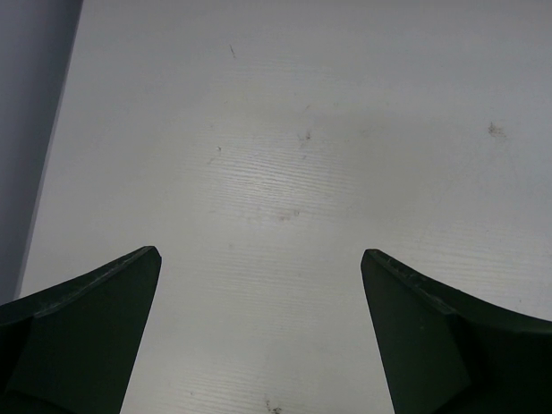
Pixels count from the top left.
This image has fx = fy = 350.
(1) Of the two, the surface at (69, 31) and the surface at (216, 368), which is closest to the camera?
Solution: the surface at (216, 368)
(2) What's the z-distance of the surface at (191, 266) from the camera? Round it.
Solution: 36 cm
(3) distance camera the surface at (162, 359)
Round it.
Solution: 34 cm
